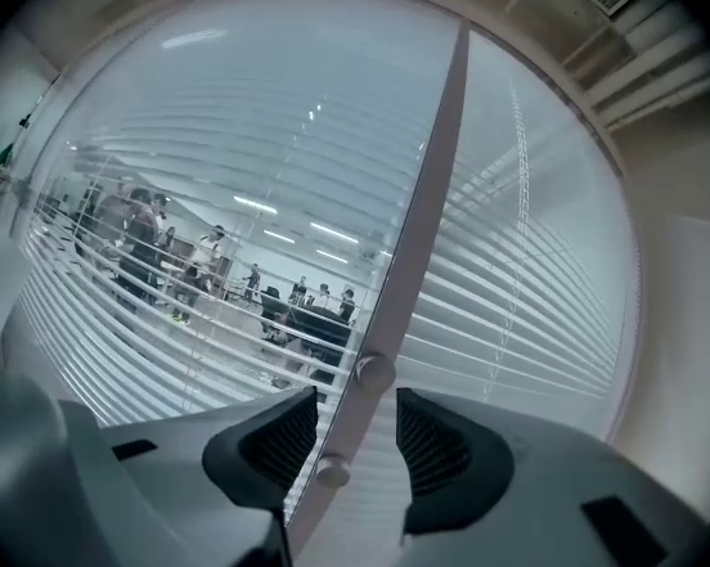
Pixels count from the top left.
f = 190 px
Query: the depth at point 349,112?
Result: 0.183 m
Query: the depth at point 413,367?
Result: 0.172 m
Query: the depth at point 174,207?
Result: 0.149 m
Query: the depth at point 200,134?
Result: 0.154 m
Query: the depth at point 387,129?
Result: 0.190 m
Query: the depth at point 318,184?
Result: 0.175 m
